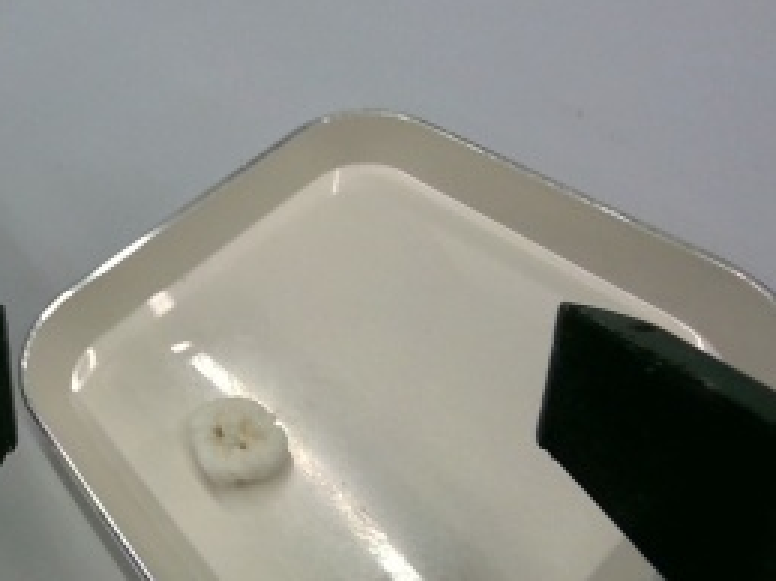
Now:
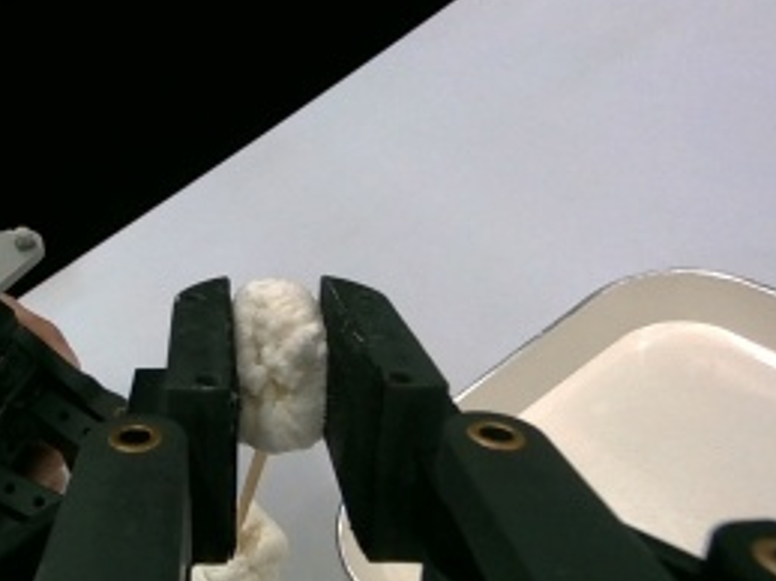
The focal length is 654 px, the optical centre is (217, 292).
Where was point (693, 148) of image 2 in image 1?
[390, 16]
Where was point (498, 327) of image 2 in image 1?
[205, 171]
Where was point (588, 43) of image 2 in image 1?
out of view
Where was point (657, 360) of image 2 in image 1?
[346, 200]
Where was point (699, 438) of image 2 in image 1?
[374, 268]
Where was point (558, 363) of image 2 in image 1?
[259, 201]
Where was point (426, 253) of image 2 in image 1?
[139, 96]
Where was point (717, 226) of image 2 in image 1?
[403, 85]
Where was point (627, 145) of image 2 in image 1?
[336, 8]
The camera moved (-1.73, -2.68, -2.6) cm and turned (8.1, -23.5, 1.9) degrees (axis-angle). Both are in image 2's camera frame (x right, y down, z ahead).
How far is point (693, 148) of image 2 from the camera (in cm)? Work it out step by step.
Match in image 1: (390, 16)
Lens distortion: small
Without the rotation = (390, 16) rotated by (-8.1, 23.5, -1.9) degrees = (702, 62)
Disparity in y = 62 - 148 = -86 px
Pixels from centre = 62 - 292 = -230 px
Depth = (focal length * move down - pixels from centre * move ahead) / disparity = (654 * (-2.68) - (-230) * (-2.6)) / (-86) = (-1752.72 - 598) / (-86) = -2350.72 / (-86) = 27.3 cm
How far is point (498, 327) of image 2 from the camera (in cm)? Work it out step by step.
Match in image 1: (205, 171)
Lens distortion: small
Without the rotation = (205, 171) rotated by (-8.1, 23.5, -1.9) degrees = (483, 256)
Disparity in y = 256 - 327 = -71 px
Pixels from centre = 256 - 292 = -36 px
Depth = (focal length * move down - pixels from centre * move ahead) / disparity = (654 * (-2.68) - (-36) * (-2.6)) / (-71) = (-1752.72 - 93.6) / (-71) = -1846.32 / (-71) = 26.0 cm
